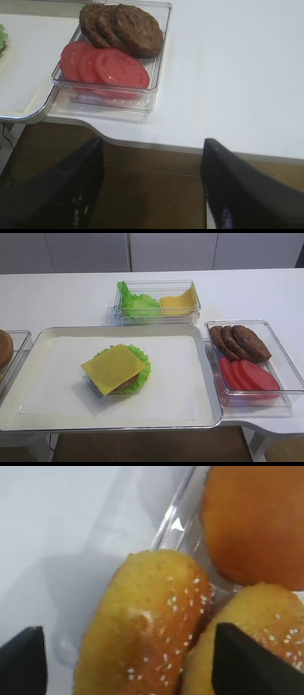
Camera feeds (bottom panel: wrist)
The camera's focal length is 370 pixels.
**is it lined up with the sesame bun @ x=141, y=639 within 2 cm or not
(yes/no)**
Yes.

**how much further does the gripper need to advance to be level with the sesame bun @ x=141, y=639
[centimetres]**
3.0 cm.

